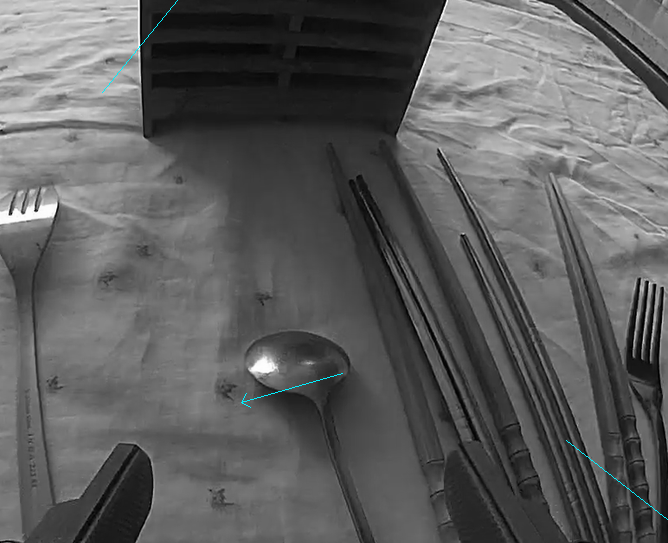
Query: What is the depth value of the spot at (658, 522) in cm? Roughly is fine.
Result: 17
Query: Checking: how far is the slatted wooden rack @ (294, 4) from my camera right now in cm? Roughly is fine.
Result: 22
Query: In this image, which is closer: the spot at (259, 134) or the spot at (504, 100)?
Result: spot at (259, 134)
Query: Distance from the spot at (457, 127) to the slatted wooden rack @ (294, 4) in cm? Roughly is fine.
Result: 14
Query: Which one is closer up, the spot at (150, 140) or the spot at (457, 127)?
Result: spot at (150, 140)
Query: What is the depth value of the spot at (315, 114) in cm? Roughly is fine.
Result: 27
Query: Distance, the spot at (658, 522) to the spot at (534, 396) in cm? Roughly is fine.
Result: 8
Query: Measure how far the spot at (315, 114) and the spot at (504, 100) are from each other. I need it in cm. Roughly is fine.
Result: 17
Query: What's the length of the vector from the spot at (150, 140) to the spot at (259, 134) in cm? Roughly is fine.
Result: 6
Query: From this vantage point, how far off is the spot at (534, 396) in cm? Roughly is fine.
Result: 20
